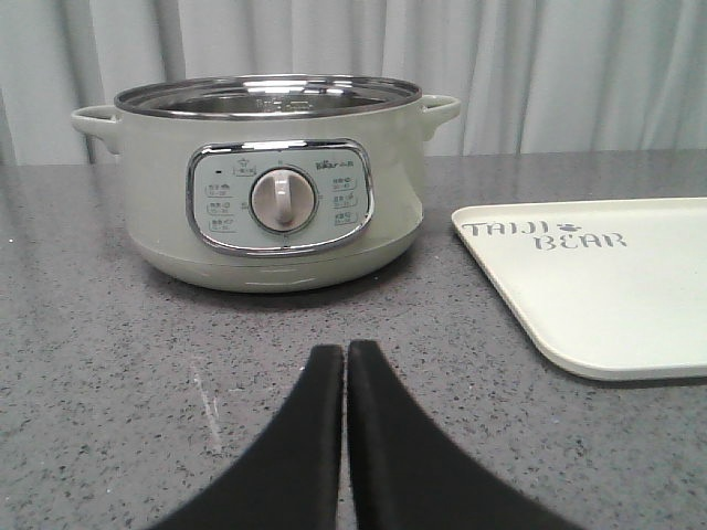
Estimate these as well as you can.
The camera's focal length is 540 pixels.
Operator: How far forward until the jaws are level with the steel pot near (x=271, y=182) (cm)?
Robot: It's 22.4 cm.
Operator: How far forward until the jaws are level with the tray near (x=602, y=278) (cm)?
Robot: It's 26.5 cm.
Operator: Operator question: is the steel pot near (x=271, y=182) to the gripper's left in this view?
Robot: Yep.
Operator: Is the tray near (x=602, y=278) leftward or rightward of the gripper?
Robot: That's right.
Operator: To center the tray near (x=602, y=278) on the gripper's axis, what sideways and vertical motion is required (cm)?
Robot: Move the gripper 19.9 cm right and 10.5 cm down.
